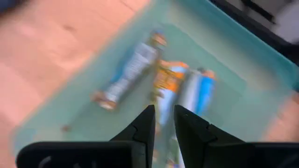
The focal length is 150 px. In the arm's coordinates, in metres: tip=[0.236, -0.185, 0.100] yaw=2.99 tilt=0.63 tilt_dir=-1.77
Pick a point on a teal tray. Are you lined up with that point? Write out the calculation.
Teal tray: pixel (56, 121)
Spot straight below the gripper: (155, 118)
Offset right in the image ≈ -0.133 m
Offset up in the image ≈ -0.006 m
Image right, in the arm's axes = (cos(yaw), sin(yaw)) = (cos(2.99), sin(2.99)) = (-0.989, 0.151)
Image up, in the arm's axes = (-sin(yaw), cos(yaw)) = (-0.151, -0.989)
Move = offset right · image right + offset up · image up = -0.133 · (-0.989, 0.151) + (-0.006) · (-0.151, -0.989) = (0.132, -0.014) m
Target = tip + move = (0.236, -0.185) + (0.132, -0.014) = (0.368, -0.199) m
Distance to move = √(0.132² + (-0.014)²) = 0.133 m
Lined up (within 0.02 m)? 0.133 ≥ 0.02, so no
